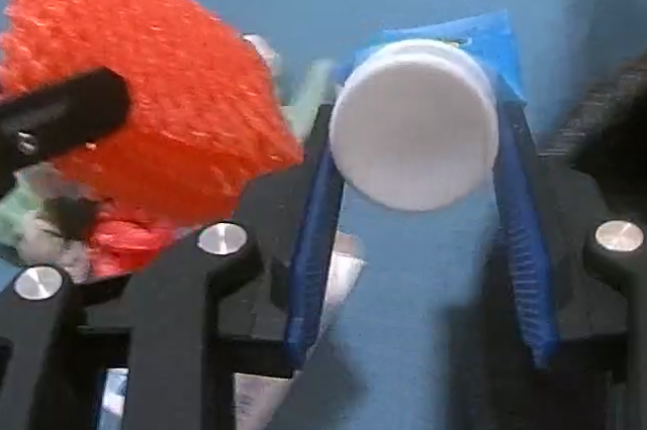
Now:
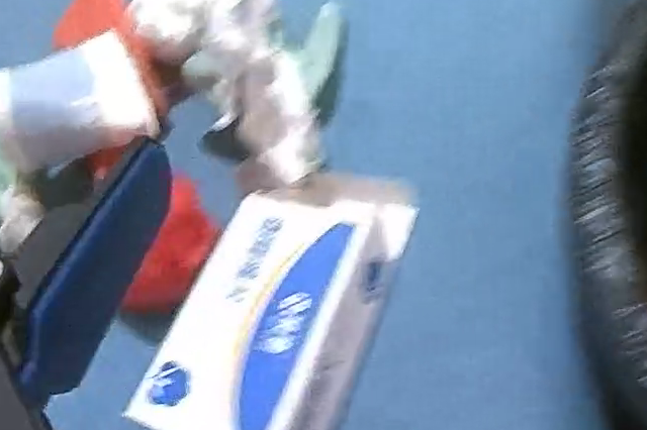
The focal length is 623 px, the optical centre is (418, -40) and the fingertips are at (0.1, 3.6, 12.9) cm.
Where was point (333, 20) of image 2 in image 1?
[321, 79]
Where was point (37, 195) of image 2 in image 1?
[57, 220]
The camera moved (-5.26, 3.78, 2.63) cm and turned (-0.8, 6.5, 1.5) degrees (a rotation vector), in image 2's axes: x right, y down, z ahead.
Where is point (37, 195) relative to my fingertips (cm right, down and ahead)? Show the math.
Match in image 1: (57, 220)
Lens distortion: too large to triangulate
Estimated depth: about 23.9 cm
Right of the camera: about -18.0 cm
Down from the camera: about 11.1 cm
From the fingertips = (right, down, depth) - fingertips = (-18.0, 11.1, 23.9) - (0.1, 3.6, 12.9) = (-18.1, 7.5, 11.0) cm
Between the fingers? no
